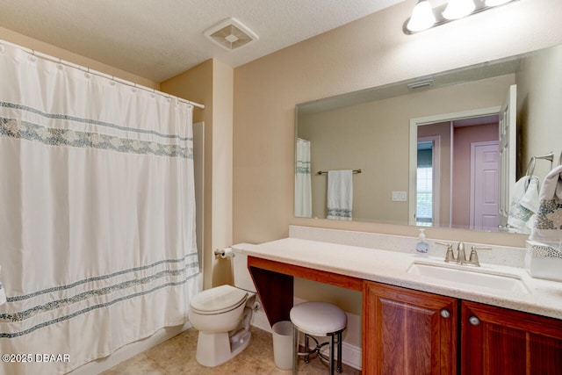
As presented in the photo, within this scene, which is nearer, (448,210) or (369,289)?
(369,289)

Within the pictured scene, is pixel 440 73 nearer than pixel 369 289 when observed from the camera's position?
No

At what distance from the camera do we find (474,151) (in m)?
1.42

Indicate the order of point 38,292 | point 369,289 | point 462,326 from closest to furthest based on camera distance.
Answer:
point 462,326 < point 369,289 < point 38,292

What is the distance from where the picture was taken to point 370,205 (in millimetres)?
1767

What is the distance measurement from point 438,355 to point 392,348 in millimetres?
176

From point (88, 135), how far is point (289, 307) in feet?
6.18

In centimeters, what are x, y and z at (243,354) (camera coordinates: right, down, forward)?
(-28, 123, 189)

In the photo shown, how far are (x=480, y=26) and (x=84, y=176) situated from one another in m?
2.51

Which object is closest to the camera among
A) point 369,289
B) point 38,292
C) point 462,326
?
point 462,326

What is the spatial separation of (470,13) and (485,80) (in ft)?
1.20

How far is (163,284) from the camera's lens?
202cm

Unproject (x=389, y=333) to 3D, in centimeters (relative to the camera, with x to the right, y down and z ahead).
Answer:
(48, 65, 114)

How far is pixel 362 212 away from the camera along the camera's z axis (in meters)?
1.79

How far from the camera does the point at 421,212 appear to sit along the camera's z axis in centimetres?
158

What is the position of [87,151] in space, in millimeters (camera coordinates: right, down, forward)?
(-1261, -234, 1669)

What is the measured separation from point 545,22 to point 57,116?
2705 mm

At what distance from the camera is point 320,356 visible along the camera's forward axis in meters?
1.71

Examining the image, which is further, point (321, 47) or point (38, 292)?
point (321, 47)

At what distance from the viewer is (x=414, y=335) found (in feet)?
3.55

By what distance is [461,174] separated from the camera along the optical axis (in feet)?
4.77

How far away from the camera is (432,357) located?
1.04 m

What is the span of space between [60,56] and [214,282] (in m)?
2.31
